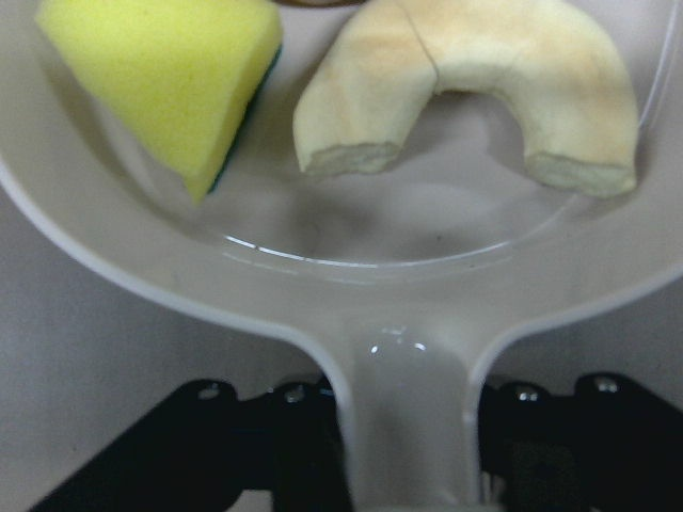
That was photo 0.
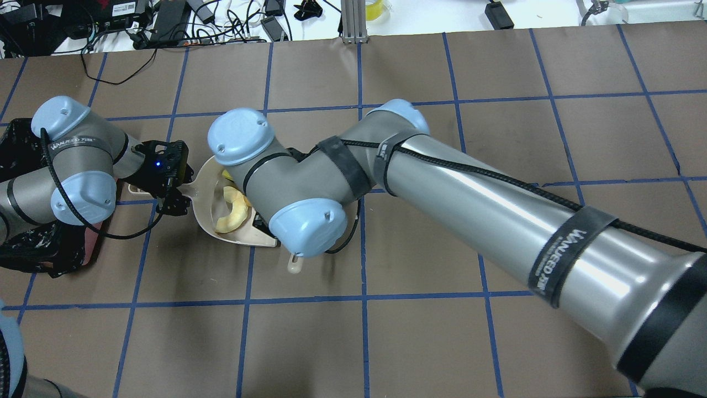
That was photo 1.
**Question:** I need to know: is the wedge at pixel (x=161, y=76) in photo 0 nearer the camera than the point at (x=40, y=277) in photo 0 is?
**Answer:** Yes

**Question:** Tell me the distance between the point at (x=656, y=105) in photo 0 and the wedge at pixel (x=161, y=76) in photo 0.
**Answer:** Around 157 millimetres

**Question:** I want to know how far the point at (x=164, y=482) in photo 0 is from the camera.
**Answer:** Around 90 millimetres

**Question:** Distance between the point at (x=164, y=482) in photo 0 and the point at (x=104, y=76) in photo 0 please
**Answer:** Around 112 millimetres

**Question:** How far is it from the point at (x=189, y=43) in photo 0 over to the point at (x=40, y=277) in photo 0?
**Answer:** Around 104 millimetres

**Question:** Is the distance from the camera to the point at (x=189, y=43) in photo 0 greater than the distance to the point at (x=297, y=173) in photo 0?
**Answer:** No

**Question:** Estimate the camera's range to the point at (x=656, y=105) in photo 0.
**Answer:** Around 164 millimetres

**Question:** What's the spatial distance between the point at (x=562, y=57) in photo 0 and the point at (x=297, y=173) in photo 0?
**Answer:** Around 89 millimetres

